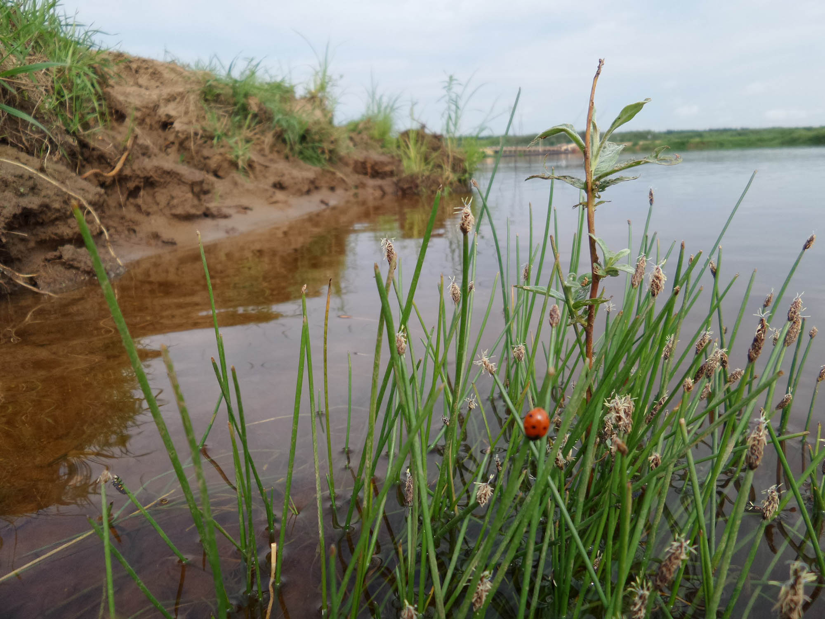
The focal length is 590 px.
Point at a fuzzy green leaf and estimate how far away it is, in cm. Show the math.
Location: (642, 161)
Endpoints: (594, 177), (678, 155)
Size in pixels = sqrt((678 - 594)^2 + (177 - 155)^2) = 87 px
True size ≈ 4.4 cm
Depth = focal length * true size / size in pixels = 590 * 4.4 / 87 = 29.8 cm
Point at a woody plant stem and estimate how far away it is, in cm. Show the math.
Location: (591, 217)
Endpoints: (591, 365), (601, 58)
Size in pixels = sqrt((601 - 591)^2 + (365 - 58)^2) = 307 px
True size ≈ 16.6 cm
Depth = focal length * true size / size in pixels = 590 * 16.6 / 307 = 31.9 cm
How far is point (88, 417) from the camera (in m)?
0.446
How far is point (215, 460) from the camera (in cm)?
40.7
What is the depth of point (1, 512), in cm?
35.2
